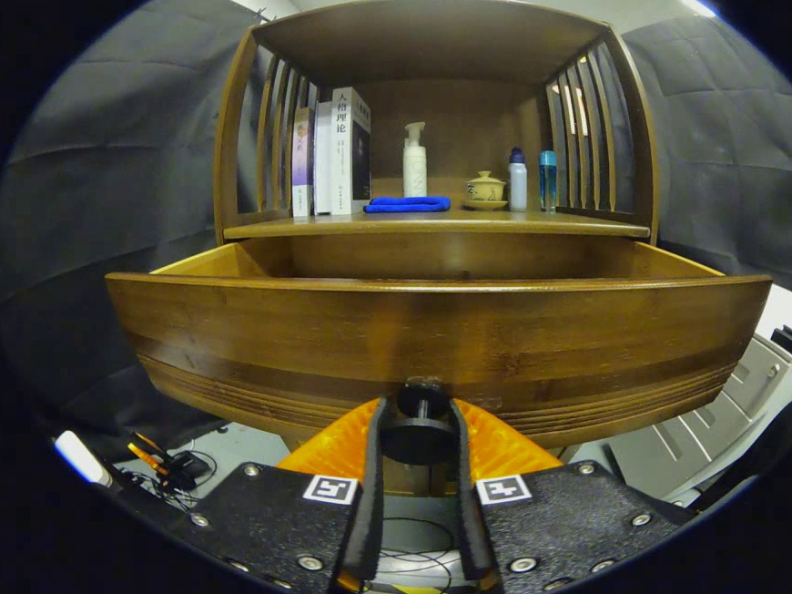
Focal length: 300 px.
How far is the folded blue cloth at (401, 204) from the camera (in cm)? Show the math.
True size ≈ 14.4 cm
Opposite edges: (366, 205), (450, 203)
Apparent size = √((450 - 366)² + (205 - 203)²) = 84 px
Distance = focal length × true size / apparent size = 300 × 14.4 / 84 = 51.4 cm
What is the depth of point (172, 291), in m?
0.146
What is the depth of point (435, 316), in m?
0.133
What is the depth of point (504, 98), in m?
0.550
